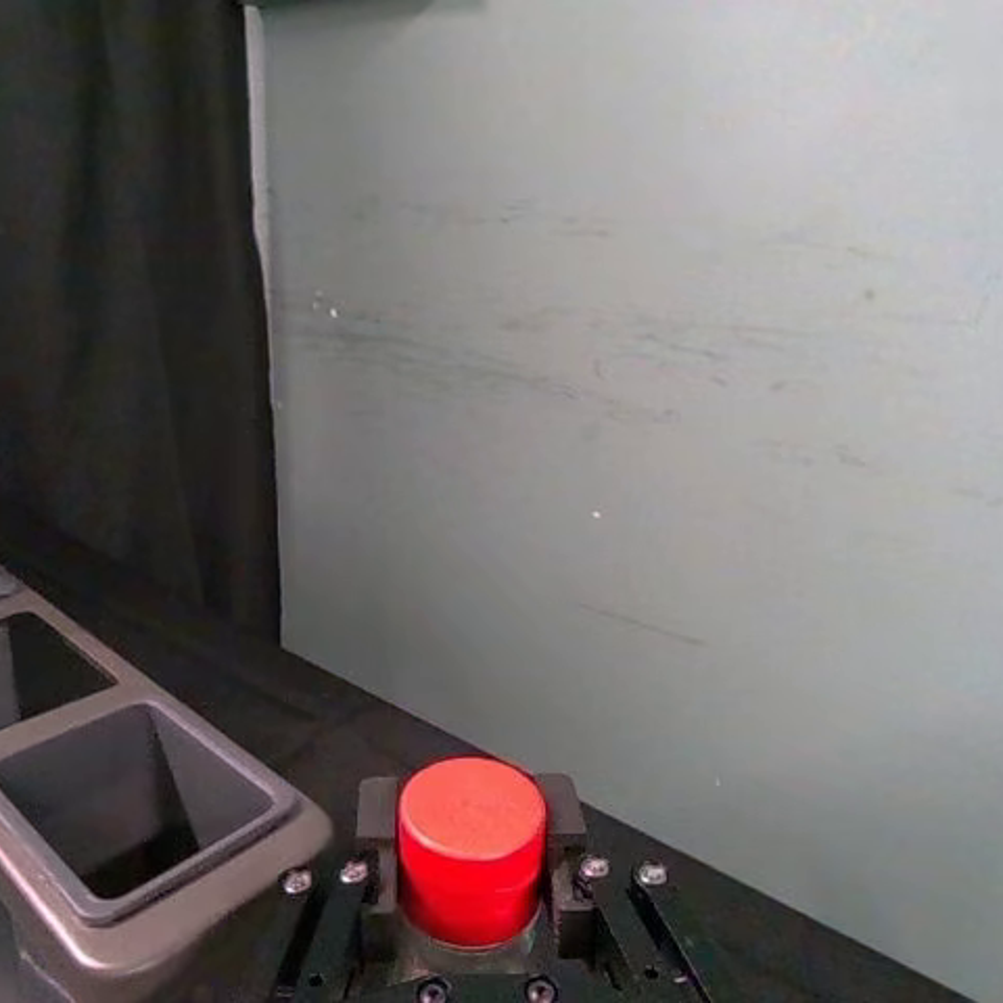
The red cap is how far from the camera? Around 13.3 cm.
i wonder if the red cap is wider than 1 cm
Answer yes or no. yes
